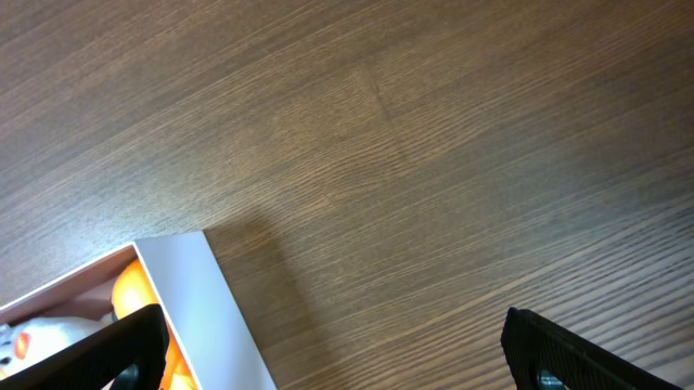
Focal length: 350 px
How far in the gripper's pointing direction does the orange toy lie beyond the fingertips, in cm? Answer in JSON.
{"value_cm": 12.6}

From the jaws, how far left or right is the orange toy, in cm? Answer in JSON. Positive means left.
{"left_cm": 15.3}

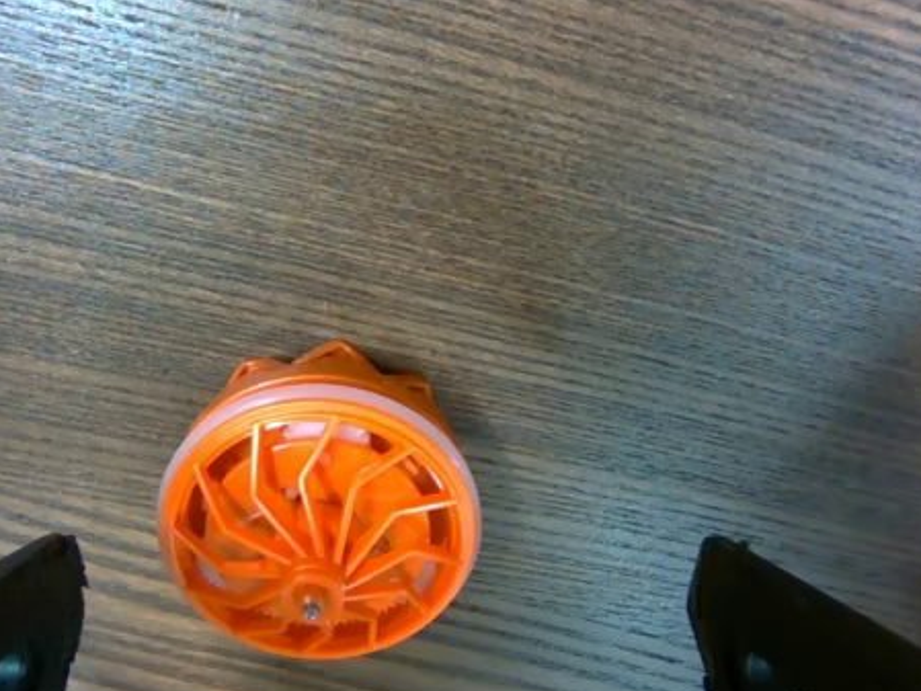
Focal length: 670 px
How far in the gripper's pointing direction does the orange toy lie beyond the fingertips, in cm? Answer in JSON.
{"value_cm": 0.8}

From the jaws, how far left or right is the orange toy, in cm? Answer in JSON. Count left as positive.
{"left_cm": 1.0}

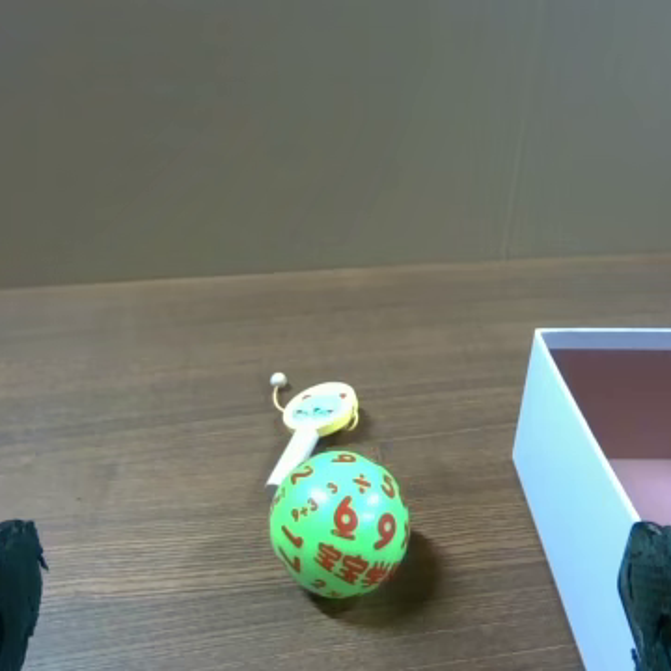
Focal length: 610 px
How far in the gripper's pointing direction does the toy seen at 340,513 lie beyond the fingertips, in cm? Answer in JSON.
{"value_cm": 12.7}

